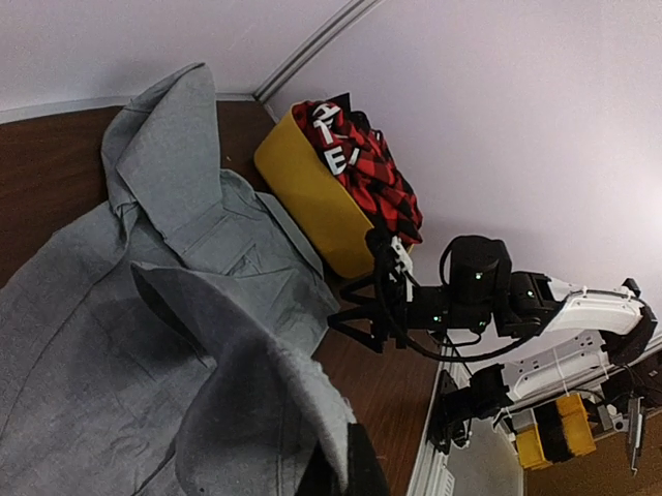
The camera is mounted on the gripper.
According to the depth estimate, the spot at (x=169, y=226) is 34.8 centimeters from the camera.
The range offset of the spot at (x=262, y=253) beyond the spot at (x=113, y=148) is 12.8 centimeters.
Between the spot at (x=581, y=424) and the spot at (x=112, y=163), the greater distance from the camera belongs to the spot at (x=581, y=424).
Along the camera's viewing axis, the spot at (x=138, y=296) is 30.1 centimeters out.
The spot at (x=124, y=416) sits 23.0 centimeters from the camera.
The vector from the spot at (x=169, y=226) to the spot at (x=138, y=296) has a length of 8.6 centimeters.
